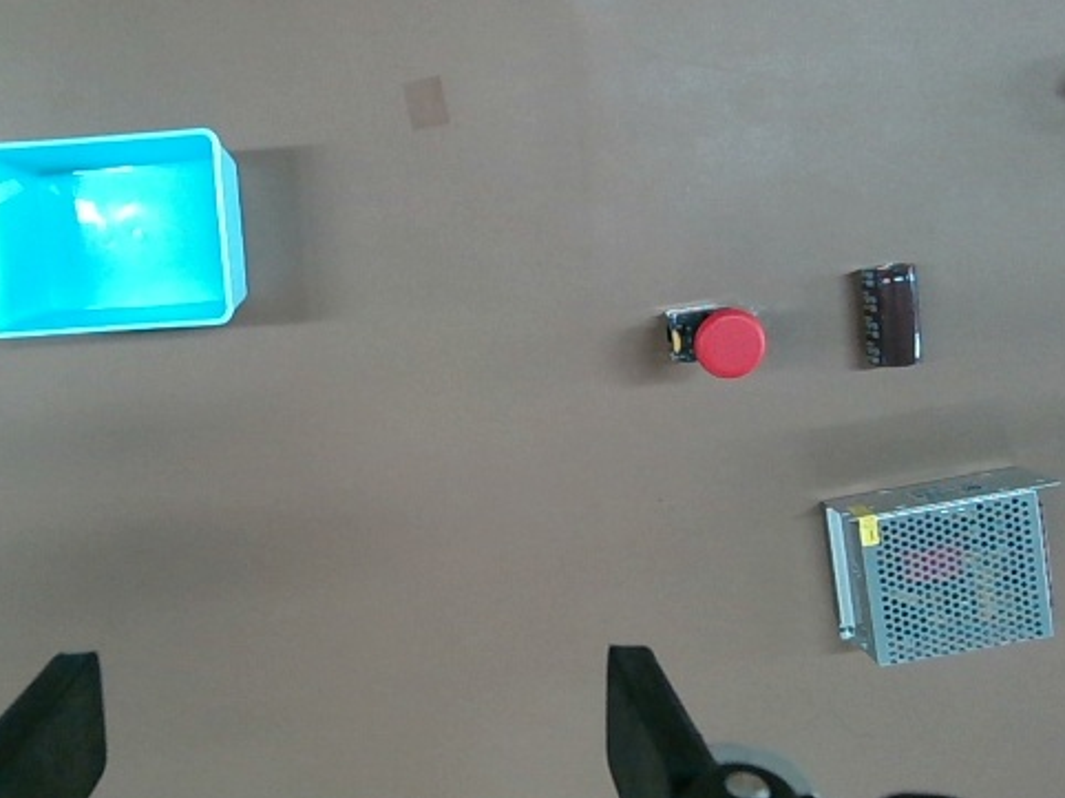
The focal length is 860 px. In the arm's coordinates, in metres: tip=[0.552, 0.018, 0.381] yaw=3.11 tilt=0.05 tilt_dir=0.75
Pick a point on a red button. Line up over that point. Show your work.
Red button: pixel (728, 345)
Where the gripper would land: (420, 367)
Error right in the picture ≈ 0.171 m
Error up in the picture ≈ 0.019 m
Picture right, in the arm's axes = (cos(yaw), sin(yaw)) = (cos(3.11), sin(3.11)) = (-1.000, 0.032)
Picture up, in the arm's axes = (-sin(yaw), cos(yaw)) = (-0.032, -1.000)
Move = error right × picture right + error up × picture up = 0.171 × (-1.000, 0.032) + 0.019 × (-0.032, -1.000) = (-0.172, -0.014) m
Target = tip + move = (0.552, 0.018) + (-0.172, -0.014) = (0.380, 0.004) m
Distance to move = √((-0.172)² + (-0.014)²) = 0.173 m
Already lined up (within 0.02 m)? 0.173 ≥ 0.02, so no
